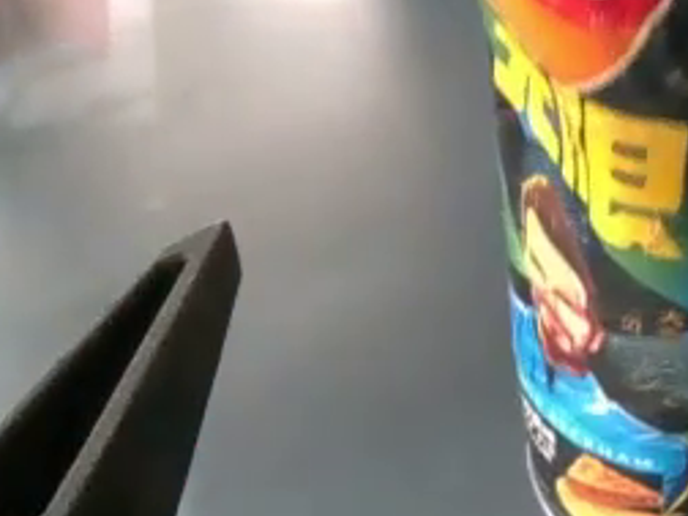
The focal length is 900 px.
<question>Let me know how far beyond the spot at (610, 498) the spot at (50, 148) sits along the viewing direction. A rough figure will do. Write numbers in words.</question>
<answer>one hundred fifty-six millimetres</answer>
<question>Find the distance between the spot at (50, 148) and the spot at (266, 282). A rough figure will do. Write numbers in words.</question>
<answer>one hundred four millimetres</answer>
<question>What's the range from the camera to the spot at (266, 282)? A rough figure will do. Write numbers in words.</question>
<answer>two hundred sixty-seven millimetres</answer>
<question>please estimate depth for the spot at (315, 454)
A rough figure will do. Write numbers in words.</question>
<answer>two hundred twenty-four millimetres</answer>
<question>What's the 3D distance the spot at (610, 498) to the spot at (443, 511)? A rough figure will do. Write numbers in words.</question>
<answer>forty-eight millimetres</answer>
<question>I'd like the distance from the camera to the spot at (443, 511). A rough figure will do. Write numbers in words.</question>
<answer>two hundred six millimetres</answer>
